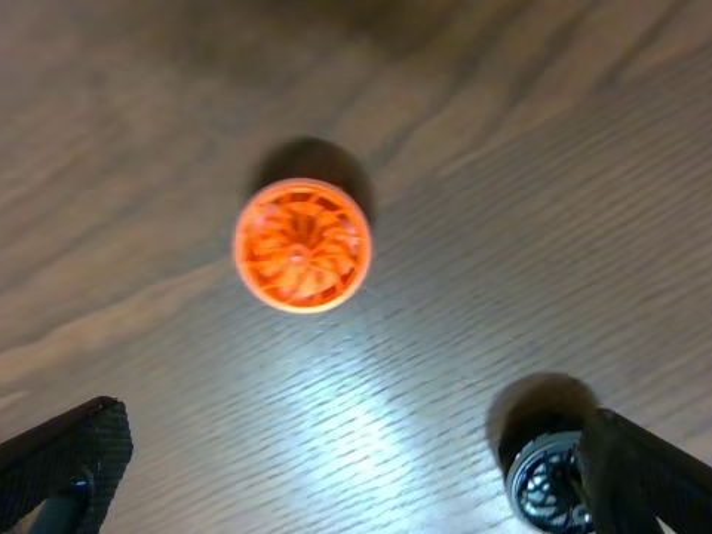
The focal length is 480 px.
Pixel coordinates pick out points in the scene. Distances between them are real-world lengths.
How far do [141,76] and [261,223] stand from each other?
79mm

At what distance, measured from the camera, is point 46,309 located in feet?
0.710

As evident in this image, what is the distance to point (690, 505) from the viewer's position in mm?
66

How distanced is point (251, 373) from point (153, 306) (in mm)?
53

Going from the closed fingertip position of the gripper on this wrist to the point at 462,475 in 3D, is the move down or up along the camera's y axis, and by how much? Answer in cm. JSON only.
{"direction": "down", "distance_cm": 6.5}

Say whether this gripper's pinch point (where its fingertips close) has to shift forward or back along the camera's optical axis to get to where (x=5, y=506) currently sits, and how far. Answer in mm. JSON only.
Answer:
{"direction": "back", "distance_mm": 31}

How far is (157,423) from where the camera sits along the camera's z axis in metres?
0.229

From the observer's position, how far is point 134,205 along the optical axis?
0.667ft

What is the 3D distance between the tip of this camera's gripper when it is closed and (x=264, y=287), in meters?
0.100

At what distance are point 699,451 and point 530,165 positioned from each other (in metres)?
0.156

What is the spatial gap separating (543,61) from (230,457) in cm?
22.2

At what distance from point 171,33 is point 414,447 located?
20.7 cm

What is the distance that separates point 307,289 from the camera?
0.606ft

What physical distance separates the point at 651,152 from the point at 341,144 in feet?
0.404

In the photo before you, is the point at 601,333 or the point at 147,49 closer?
the point at 147,49

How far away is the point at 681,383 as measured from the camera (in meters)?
0.214

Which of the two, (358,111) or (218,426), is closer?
(358,111)

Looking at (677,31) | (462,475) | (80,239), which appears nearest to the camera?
(677,31)

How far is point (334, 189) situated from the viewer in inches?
6.99

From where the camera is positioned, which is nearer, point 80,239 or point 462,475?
point 80,239

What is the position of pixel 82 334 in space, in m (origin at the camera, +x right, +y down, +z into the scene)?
(-0.126, 0.031, 0.219)

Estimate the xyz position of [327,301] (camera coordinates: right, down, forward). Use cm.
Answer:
(-1.1, 1.3, 18.6)

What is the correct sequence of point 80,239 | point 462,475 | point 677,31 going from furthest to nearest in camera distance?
point 462,475 > point 80,239 > point 677,31

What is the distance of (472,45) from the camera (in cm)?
18.3

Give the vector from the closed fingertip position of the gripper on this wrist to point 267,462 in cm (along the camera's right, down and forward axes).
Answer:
(-4.1, 6.0, 13.6)

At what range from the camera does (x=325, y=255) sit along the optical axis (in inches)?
7.11

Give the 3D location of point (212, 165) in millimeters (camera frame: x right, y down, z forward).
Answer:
(-59, -42, 198)
